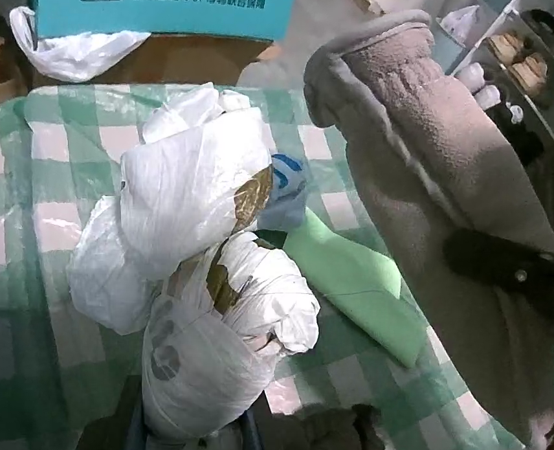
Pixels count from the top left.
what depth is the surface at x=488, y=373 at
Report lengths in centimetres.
15.8 cm
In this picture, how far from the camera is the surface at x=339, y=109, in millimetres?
163 mm
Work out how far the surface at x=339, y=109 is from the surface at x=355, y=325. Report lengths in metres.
0.190 m
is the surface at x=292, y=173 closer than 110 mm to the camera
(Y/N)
N
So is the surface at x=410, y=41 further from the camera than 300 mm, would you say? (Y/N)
N
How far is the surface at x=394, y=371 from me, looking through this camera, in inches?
11.6 in
